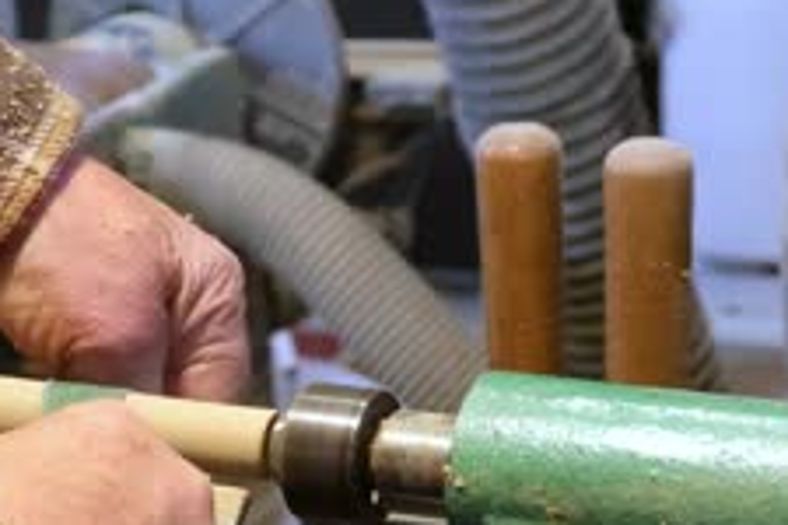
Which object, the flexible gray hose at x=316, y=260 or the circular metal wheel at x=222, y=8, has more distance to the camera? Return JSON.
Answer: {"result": "circular metal wheel"}
